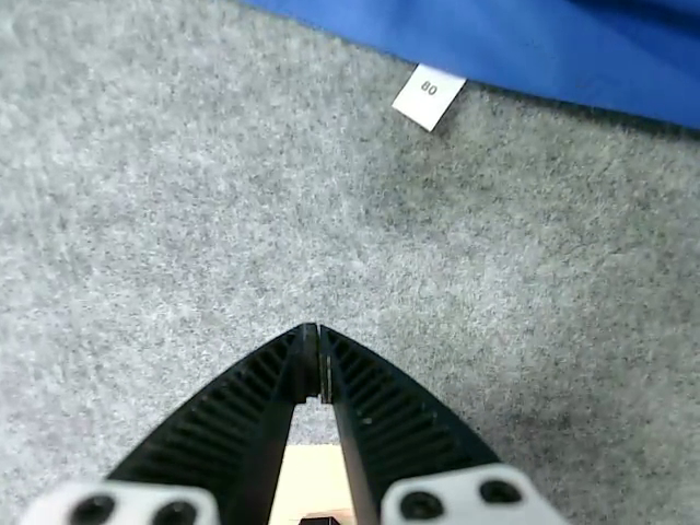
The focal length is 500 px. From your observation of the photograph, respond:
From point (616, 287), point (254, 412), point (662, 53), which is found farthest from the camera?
point (616, 287)

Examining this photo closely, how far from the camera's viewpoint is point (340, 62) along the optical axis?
0.146 metres

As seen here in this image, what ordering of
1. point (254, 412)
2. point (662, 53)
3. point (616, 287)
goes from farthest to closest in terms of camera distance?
point (616, 287) > point (662, 53) > point (254, 412)

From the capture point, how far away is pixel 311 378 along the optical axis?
0.121 metres

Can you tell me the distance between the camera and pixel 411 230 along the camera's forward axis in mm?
159

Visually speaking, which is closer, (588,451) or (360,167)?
(360,167)

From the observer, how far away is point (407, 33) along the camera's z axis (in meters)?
0.141

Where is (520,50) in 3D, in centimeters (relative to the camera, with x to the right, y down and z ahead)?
(5.1, -5.8, 14.0)

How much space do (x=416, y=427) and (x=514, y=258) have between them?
0.087m

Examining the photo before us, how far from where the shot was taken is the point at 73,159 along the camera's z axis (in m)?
0.159

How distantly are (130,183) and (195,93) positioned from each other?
1.42 inches

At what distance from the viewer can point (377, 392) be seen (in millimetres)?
102

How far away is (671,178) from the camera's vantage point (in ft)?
0.497

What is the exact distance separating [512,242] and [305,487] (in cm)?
12.3

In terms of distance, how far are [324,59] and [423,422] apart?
0.105 metres

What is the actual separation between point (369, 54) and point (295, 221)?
0.180ft

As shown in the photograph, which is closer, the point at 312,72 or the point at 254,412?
the point at 254,412

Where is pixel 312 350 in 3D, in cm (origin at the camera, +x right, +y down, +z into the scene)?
(-0.6, 2.3, 12.4)

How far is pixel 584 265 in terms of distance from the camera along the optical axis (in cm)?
16.0

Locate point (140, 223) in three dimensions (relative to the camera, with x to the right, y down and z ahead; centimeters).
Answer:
(-6.5, -1.1, 16.4)

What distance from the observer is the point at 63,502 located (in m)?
0.071

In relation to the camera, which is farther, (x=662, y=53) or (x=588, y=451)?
(x=588, y=451)

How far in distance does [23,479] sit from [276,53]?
0.194 metres
